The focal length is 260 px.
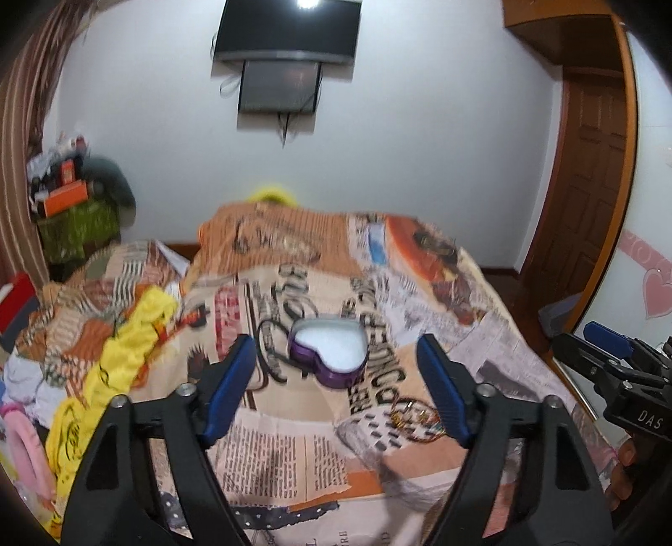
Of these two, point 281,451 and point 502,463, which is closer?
point 502,463

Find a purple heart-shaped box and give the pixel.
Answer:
(330,352)

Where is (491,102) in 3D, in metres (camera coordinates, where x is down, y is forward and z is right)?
(-1.137, 1.232, 1.044)

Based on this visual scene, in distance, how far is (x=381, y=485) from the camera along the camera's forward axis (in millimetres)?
143

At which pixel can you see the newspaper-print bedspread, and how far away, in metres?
(294, 445), 0.196 metres

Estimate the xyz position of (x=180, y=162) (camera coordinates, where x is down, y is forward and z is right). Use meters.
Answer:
(-0.609, 1.171, -0.884)

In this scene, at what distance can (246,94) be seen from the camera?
3.322 ft

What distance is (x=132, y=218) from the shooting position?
1.248 m

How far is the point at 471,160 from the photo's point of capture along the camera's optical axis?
144.2 centimetres

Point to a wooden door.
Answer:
(588, 177)

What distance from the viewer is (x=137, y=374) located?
0.270m

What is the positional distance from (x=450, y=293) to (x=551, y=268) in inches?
66.34

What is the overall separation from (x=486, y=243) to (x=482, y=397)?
6.895 feet

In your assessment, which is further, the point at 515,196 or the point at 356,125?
the point at 515,196

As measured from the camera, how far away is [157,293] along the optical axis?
1.591 ft

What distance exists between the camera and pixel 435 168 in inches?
56.93

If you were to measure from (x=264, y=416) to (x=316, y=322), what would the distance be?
0.493ft

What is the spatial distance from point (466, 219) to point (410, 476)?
5.992 feet

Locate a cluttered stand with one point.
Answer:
(76, 210)

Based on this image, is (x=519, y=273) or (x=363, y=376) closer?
(x=363, y=376)

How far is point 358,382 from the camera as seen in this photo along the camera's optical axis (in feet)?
0.949
